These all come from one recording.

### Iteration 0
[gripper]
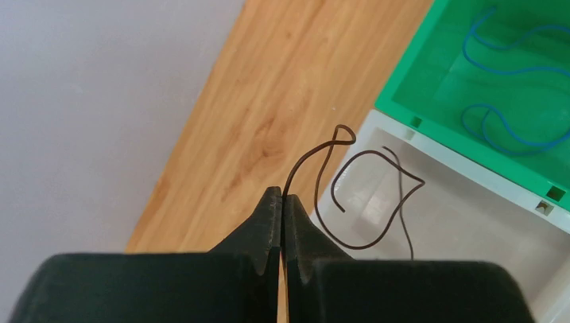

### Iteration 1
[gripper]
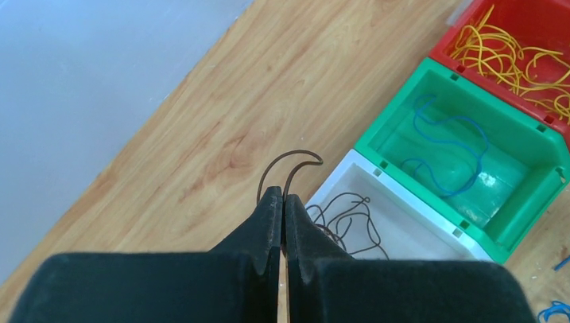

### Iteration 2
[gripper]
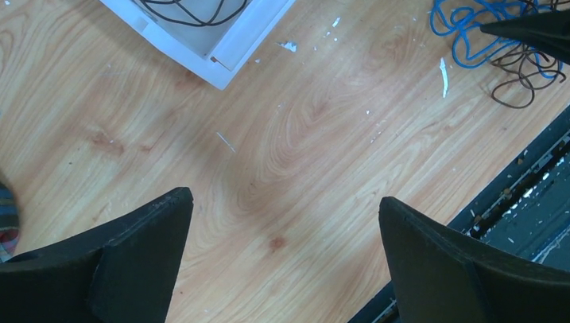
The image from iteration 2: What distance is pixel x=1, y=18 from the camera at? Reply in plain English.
The camera is separated from pixel x=1, y=18 by 24.6 centimeters.
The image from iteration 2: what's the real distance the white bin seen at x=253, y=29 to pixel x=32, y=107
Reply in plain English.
distance from the white bin seen at x=253, y=29 to pixel x=32, y=107 is roughly 18.4 centimeters

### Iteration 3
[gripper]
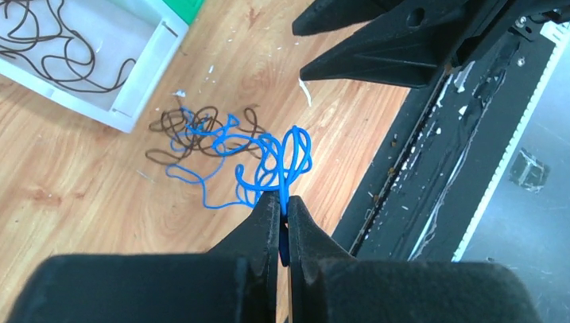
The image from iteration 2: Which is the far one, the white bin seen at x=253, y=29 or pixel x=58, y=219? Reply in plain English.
Of the white bin seen at x=253, y=29 and pixel x=58, y=219, the more distant from the viewpoint is pixel x=58, y=219.
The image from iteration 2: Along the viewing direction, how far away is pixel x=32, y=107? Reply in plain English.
Pixel x=32, y=107 sits 26.3 centimeters from the camera.
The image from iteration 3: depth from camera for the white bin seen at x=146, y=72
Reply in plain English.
From the look of it, the white bin seen at x=146, y=72 is 31.8 centimeters from the camera.
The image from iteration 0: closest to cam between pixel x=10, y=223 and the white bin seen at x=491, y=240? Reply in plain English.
Comparing pixel x=10, y=223 and the white bin seen at x=491, y=240, the smaller distance from the camera belongs to the white bin seen at x=491, y=240.
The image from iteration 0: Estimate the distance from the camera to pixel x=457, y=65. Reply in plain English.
From the look of it, pixel x=457, y=65 is 29.4 centimeters from the camera.
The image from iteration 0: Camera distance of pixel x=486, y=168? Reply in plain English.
In camera coordinates, pixel x=486, y=168 has a depth of 21.3 centimeters.
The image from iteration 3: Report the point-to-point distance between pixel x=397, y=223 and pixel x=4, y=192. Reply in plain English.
The real-world distance between pixel x=397, y=223 and pixel x=4, y=192 is approximately 42.1 centimeters.
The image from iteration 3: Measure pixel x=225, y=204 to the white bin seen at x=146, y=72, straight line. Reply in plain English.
Taking depth into account, pixel x=225, y=204 and the white bin seen at x=146, y=72 are 15.5 centimeters apart.
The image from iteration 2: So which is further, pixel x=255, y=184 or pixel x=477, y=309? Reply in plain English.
Of pixel x=255, y=184 and pixel x=477, y=309, the one with the larger depth is pixel x=255, y=184.
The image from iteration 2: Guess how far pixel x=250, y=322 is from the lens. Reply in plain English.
The range from the camera to pixel x=250, y=322 is 33.5 centimeters.
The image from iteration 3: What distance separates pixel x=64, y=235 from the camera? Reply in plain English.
Pixel x=64, y=235 is at a depth of 34.2 centimeters.
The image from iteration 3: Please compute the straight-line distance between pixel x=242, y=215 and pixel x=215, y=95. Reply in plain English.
Taking depth into account, pixel x=242, y=215 and pixel x=215, y=95 are 13.4 centimeters apart.
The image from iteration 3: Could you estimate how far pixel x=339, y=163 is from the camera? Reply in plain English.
From the look of it, pixel x=339, y=163 is 40.1 centimeters from the camera.
